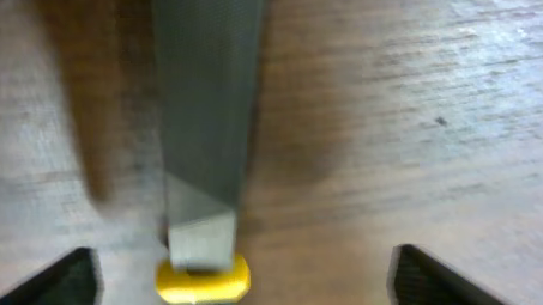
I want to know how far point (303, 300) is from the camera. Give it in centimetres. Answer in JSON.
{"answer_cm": 15.9}
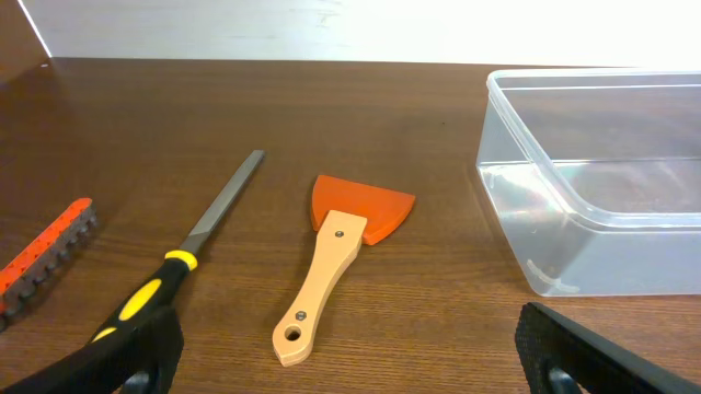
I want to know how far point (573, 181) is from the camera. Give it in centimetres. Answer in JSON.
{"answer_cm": 36.0}
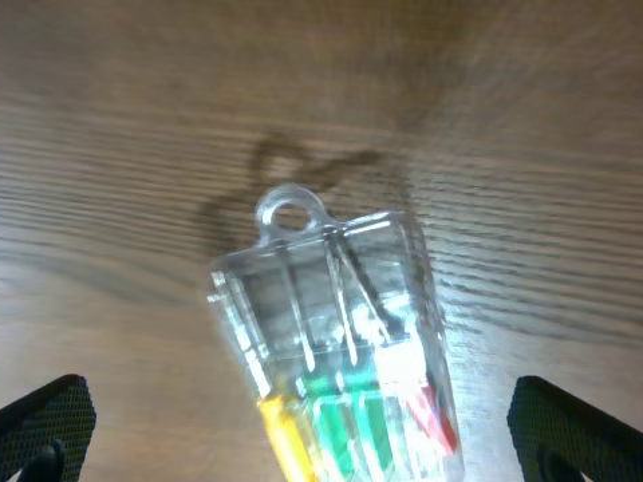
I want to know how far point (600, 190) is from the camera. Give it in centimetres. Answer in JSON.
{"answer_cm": 13.6}
